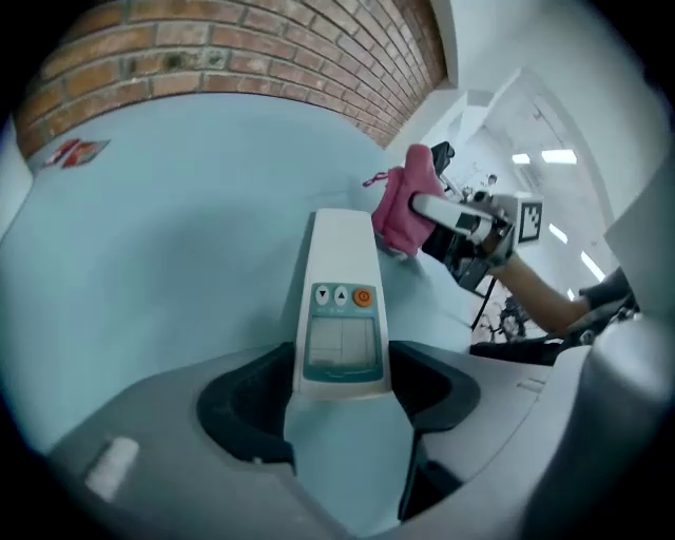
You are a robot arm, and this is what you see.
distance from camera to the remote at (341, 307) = 9.7 centimetres
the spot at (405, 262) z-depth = 22.7 centimetres
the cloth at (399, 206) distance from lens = 17.0 centimetres
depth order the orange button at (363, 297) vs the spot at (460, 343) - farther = The spot at (460, 343)
